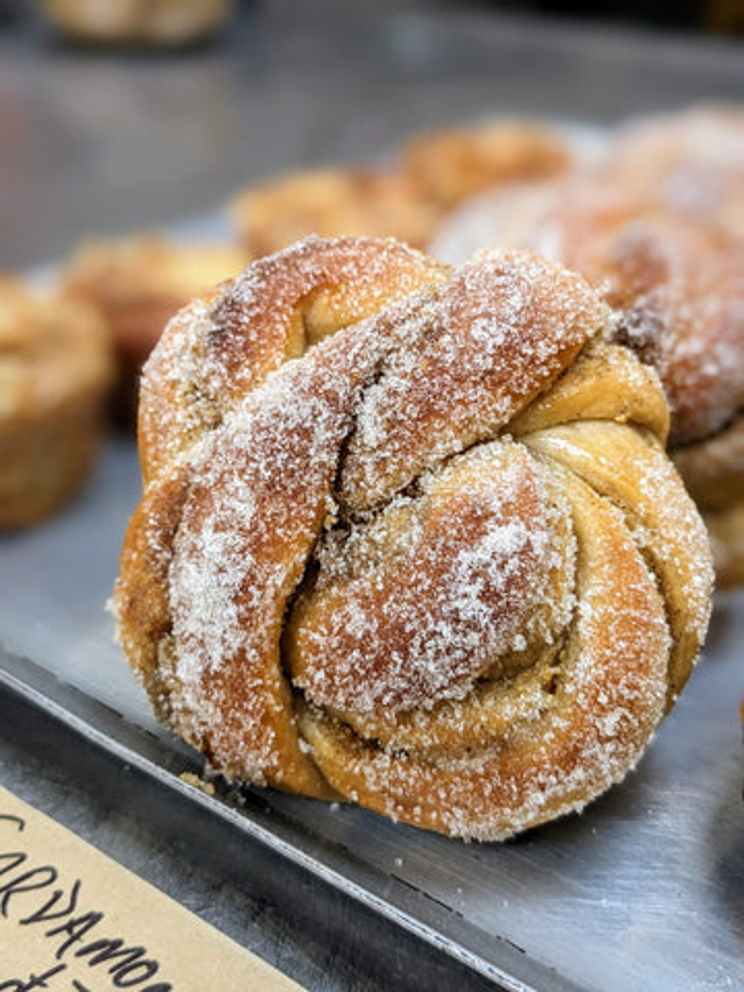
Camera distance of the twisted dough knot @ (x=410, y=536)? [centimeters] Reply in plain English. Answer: From the lens, the twisted dough knot @ (x=410, y=536) is about 27.3 centimetres away.
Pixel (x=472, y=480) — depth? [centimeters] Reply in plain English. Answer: The distance between the lens and pixel (x=472, y=480) is 27.1 centimetres.
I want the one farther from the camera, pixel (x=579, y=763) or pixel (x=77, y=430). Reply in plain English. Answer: Out of pixel (x=579, y=763) and pixel (x=77, y=430), the one further from the camera is pixel (x=77, y=430).
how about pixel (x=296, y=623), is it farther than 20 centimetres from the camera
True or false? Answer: true
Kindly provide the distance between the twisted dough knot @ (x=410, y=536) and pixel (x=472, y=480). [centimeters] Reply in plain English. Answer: The twisted dough knot @ (x=410, y=536) and pixel (x=472, y=480) sit about 1.3 centimetres from each other.
